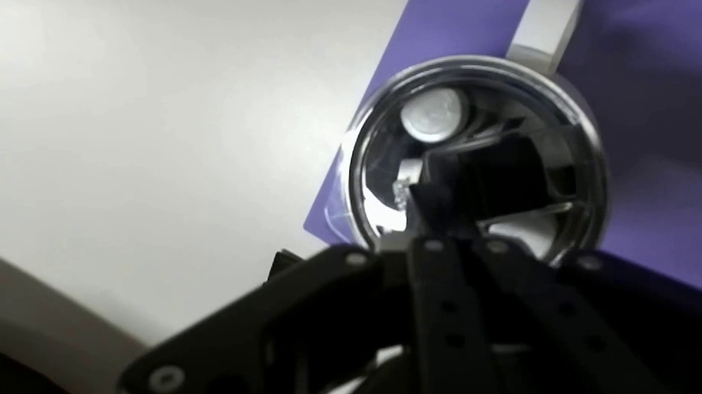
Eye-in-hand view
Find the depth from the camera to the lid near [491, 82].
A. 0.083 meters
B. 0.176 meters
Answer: B
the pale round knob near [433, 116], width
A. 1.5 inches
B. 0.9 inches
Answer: B
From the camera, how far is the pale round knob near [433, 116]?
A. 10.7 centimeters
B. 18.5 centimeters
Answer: B
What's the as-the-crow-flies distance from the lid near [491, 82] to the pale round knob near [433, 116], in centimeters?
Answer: 2.1 centimeters
